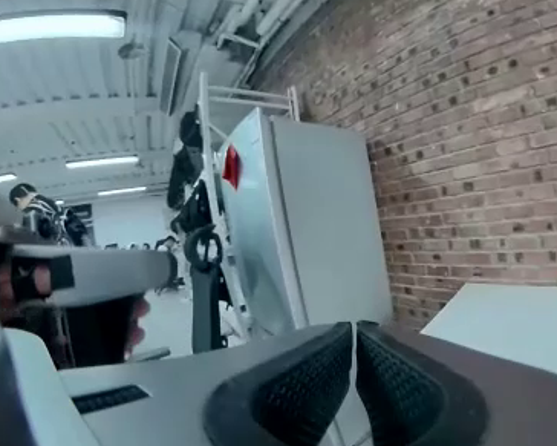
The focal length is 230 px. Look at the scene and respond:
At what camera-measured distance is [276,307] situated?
87.2 cm

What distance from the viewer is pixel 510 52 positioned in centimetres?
39.0

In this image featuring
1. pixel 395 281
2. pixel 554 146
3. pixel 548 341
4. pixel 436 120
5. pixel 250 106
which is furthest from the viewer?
pixel 250 106

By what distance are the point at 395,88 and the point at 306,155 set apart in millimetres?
551

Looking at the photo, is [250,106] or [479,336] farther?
[250,106]

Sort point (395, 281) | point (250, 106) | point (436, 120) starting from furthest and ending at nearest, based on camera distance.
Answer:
point (250, 106) → point (395, 281) → point (436, 120)

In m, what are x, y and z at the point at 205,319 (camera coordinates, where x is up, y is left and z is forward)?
(-0.308, 0.245, 0.757)

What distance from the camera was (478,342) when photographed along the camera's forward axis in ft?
1.368

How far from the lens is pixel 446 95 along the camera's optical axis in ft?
2.135

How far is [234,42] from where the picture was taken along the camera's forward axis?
1.611 metres

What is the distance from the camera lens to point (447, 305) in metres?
0.631

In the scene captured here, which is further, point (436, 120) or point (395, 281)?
point (395, 281)

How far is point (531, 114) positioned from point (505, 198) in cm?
31.7

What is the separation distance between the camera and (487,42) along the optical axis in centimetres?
44.7

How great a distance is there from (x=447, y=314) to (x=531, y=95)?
81.3 centimetres

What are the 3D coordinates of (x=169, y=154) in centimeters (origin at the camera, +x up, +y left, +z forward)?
(128.7, 219.9, 453.3)

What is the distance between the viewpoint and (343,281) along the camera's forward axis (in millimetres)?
884

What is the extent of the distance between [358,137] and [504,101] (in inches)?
25.00

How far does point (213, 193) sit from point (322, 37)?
1.166 metres

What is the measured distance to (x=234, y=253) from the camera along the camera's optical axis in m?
1.170

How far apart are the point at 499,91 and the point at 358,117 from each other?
27.36 inches

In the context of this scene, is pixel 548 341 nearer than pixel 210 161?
Yes

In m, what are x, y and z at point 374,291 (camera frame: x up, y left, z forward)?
(-0.326, -0.419, 0.971)
